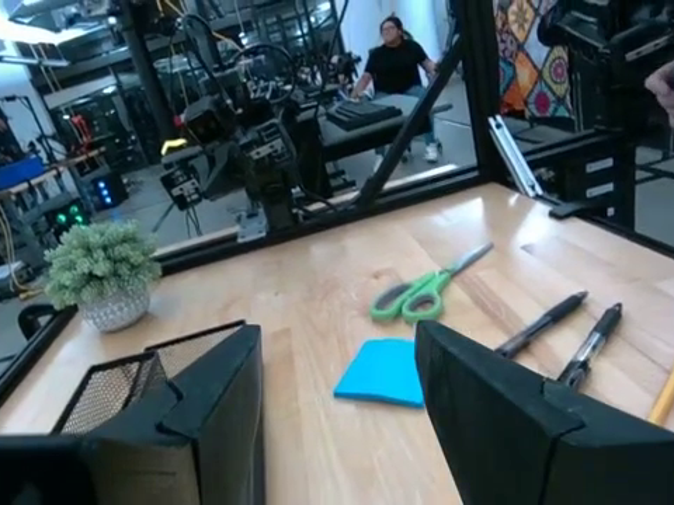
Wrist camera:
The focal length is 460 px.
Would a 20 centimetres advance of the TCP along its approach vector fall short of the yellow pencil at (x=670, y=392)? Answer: No
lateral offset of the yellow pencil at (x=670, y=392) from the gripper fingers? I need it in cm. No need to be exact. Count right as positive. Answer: 23
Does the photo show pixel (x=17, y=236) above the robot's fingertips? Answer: Yes
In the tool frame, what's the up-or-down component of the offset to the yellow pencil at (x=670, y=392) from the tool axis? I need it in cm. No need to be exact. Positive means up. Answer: -12
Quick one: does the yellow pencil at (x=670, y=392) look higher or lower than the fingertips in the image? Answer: Lower
